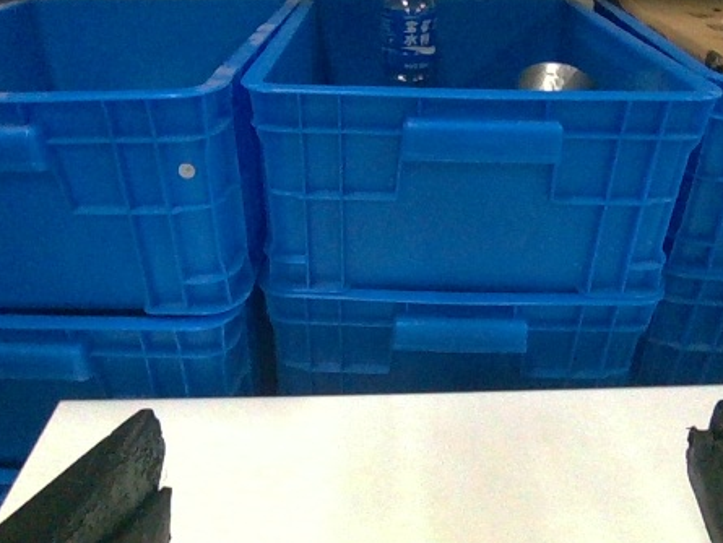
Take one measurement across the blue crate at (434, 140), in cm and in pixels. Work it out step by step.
Actual span: about 29.2 cm
Edge pixels: (261, 139), (695, 144)
Span in the image = sqrt((695 - 261)^2 + (144 - 139)^2) = 434 px
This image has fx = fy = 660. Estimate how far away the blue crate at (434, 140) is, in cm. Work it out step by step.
Depth = focal length * actual span / span in the image = 660 * 29.2 / 434 = 44.4 cm
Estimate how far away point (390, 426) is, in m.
0.449
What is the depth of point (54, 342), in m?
0.469
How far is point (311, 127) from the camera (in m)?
0.432
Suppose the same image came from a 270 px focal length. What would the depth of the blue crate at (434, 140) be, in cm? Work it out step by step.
Depth = focal length * actual span / span in the image = 270 * 29.2 / 434 = 18.2 cm
